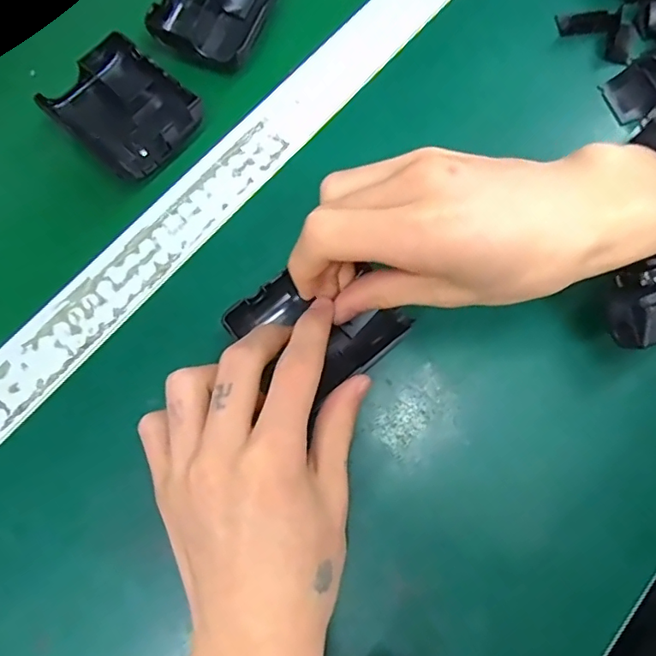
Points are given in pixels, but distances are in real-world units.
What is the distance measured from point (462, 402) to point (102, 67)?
0.964ft

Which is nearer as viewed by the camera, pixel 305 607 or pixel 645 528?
pixel 305 607

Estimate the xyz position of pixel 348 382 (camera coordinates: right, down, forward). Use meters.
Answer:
(0.010, 0.027, 0.262)

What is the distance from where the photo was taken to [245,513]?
0.670 feet

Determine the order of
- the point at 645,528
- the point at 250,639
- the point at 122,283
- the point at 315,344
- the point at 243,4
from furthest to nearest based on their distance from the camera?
the point at 243,4 > the point at 122,283 > the point at 645,528 > the point at 315,344 > the point at 250,639

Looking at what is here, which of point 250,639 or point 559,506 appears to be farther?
point 559,506

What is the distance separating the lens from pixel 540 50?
355mm

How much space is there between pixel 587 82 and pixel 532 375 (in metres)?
0.203

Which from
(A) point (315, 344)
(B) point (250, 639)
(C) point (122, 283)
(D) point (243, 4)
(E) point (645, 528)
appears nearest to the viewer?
(B) point (250, 639)

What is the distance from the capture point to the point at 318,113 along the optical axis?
0.336m

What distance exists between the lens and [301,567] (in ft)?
0.681

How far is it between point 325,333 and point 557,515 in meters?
0.157

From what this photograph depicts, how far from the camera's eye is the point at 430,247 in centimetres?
20.4

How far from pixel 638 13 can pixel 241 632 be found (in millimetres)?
430

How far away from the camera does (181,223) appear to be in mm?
318

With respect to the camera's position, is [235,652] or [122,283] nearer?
[235,652]

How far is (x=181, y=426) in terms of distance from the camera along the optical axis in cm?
22.8

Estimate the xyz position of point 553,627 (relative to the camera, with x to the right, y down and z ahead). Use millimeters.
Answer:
(111, 147, 261)

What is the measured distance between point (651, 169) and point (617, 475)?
15.3cm

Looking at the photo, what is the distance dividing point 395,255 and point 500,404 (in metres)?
0.129

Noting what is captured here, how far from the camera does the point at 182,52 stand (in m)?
0.341

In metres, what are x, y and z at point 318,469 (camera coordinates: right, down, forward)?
(-0.004, 0.064, 0.237)

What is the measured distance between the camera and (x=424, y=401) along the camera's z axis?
0.291 meters
